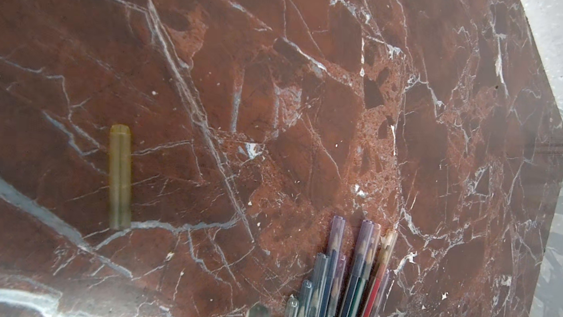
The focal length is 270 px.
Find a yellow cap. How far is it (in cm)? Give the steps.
Pixel: (119, 176)
Edge pixels: (119, 124), (119, 229)
Apparent span = 229 − 124 = 105 px
Real span ≈ 5.0 cm
Distance = focal length × real span / apparent span = 270 × 5.0 / 105 = 12.9 cm
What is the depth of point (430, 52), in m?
0.27
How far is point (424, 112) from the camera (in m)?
0.28
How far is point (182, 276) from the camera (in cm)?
15.8
